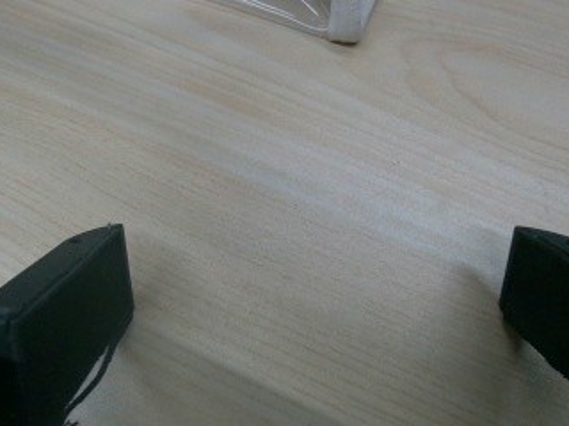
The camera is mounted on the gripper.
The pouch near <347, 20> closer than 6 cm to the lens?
No.
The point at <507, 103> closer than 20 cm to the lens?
Yes.
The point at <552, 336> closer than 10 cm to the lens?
Yes.
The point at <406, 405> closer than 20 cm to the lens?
Yes.
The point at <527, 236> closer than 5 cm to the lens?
No.
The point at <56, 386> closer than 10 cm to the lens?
Yes.
